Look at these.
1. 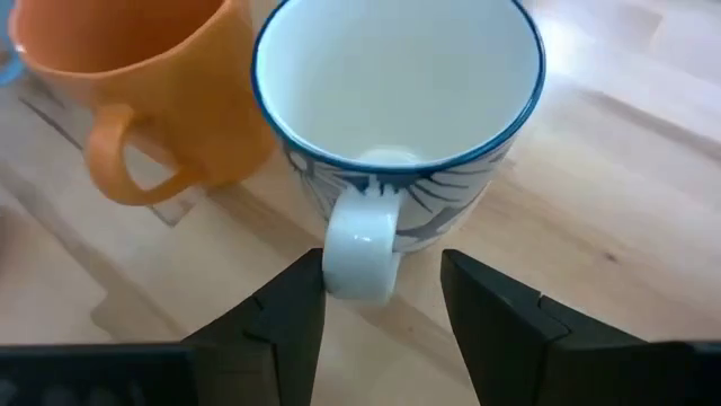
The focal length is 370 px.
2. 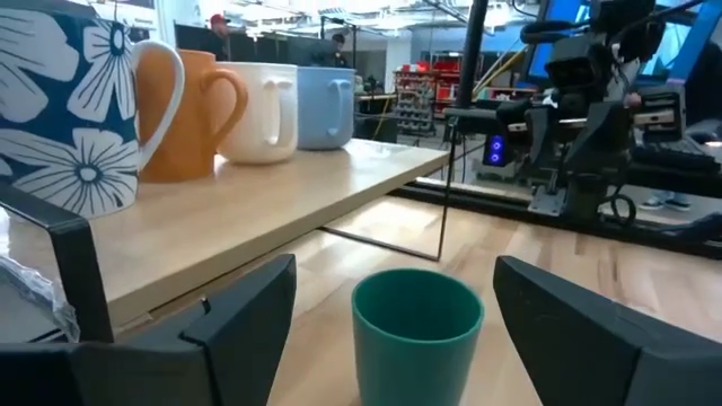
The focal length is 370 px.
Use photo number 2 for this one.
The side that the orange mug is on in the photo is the left.
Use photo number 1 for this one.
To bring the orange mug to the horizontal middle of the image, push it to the right.
